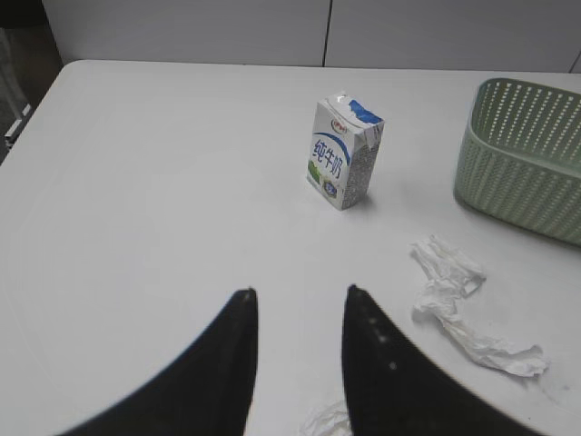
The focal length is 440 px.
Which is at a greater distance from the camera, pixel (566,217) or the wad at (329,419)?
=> Pixel (566,217)
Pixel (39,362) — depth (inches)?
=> About 14.0 inches
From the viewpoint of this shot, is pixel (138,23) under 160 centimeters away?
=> Yep
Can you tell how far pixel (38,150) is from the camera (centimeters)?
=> About 53.2 centimeters
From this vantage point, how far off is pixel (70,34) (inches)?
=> About 26.3 inches
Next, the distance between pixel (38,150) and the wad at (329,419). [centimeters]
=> About 44.3 centimeters
